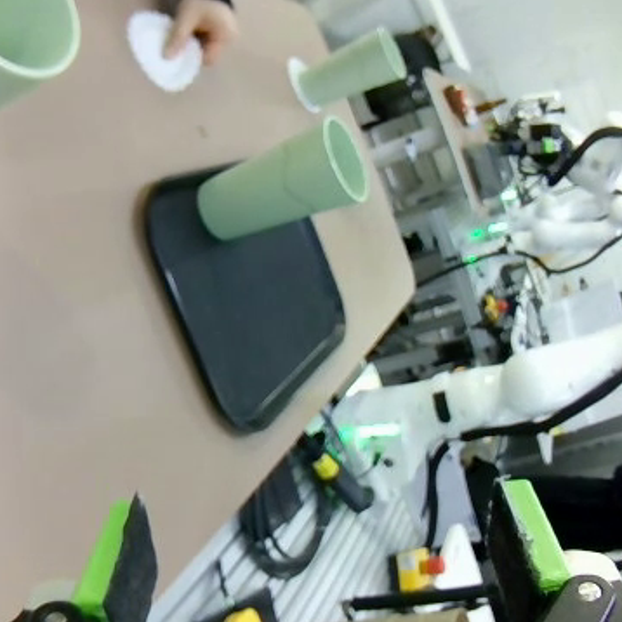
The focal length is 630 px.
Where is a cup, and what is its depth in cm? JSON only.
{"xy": [313, 172], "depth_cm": 56.3}
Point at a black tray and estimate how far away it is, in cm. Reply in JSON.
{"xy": [254, 299], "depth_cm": 69.3}
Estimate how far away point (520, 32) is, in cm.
440.5
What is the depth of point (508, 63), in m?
4.51
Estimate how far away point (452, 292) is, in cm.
245.3
